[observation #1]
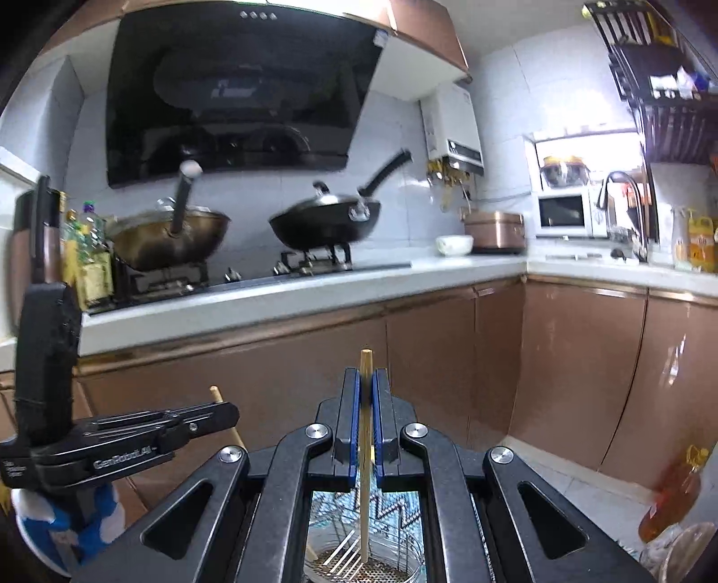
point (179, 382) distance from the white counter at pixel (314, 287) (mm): 261
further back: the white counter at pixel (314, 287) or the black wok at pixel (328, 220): black wok
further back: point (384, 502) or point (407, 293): point (407, 293)
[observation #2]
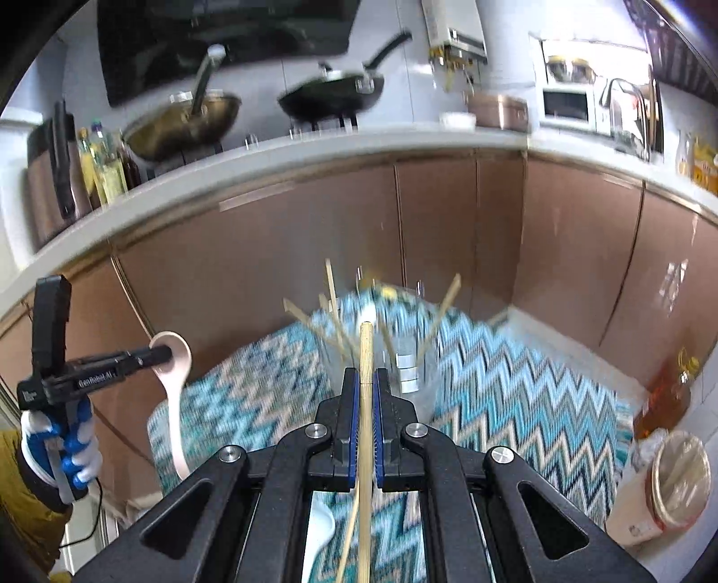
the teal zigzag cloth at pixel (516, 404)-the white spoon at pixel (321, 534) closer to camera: white spoon
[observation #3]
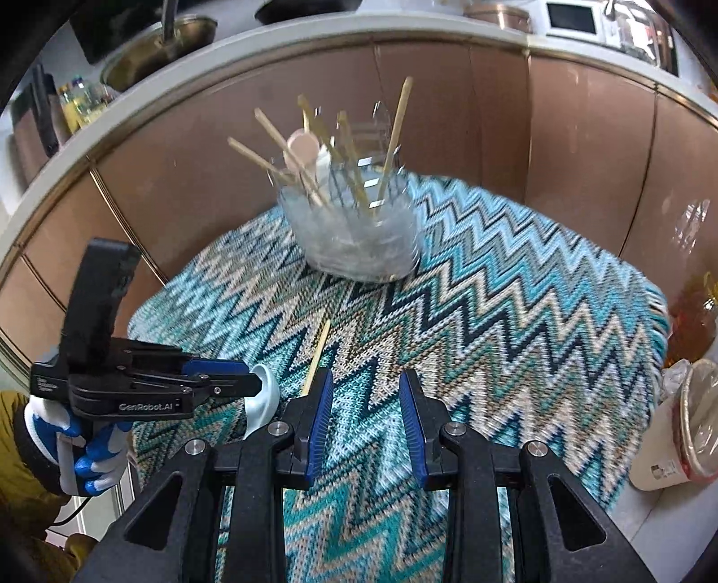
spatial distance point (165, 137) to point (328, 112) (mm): 298
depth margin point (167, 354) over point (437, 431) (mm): 103
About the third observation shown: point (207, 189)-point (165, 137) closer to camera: point (165, 137)
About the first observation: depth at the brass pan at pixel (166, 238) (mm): 433
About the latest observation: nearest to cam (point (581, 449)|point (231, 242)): point (581, 449)
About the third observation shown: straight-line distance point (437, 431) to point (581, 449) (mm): 153
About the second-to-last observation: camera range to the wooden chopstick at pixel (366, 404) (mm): 108
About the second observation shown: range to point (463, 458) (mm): 70
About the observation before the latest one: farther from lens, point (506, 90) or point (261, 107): point (506, 90)
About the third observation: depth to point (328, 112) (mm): 423
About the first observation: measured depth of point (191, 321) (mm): 331
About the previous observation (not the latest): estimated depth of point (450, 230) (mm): 695
